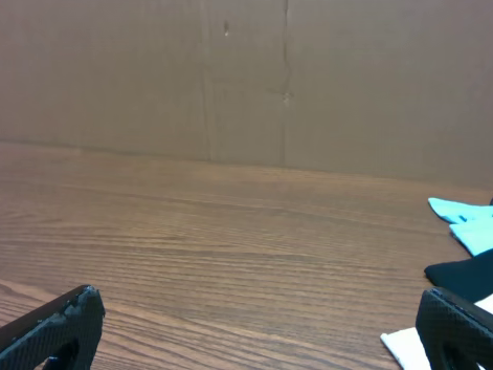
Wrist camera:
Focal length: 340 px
- Still short of the black cloth @ (473, 277) after the jaws advance 8.8 cm straight ahead? (Y/N)
- Y
- Estimate how far the black cloth @ (473, 277) sits to the left or right of the gripper tips. Use centimetres.
- Right: 22.5 cm
